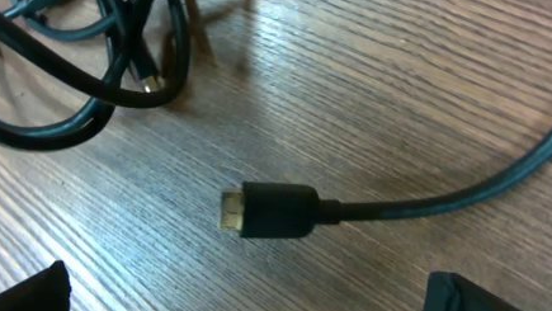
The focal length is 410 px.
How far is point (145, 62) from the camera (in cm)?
17.9
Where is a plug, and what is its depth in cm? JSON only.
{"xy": [273, 211], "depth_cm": 11.6}
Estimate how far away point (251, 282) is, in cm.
16.0
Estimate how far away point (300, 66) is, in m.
0.154
